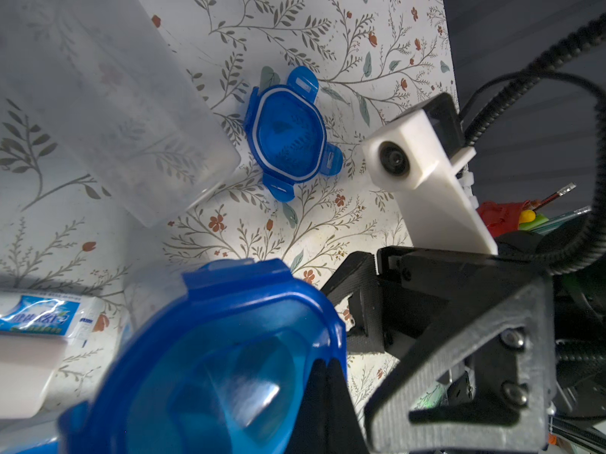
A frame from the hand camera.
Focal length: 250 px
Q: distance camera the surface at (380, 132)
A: 11.5 cm from the camera.
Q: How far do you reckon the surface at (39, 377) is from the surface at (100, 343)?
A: They're about 3.2 cm apart.
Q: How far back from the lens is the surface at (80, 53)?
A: 17.1 cm or so.
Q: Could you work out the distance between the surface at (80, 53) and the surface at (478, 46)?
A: They're about 57.2 cm apart.
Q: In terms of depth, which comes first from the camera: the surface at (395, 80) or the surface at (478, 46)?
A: The surface at (395, 80) is nearer the lens.
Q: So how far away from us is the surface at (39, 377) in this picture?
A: That's 14.7 cm.
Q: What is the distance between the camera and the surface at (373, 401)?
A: 7.7 cm, roughly.
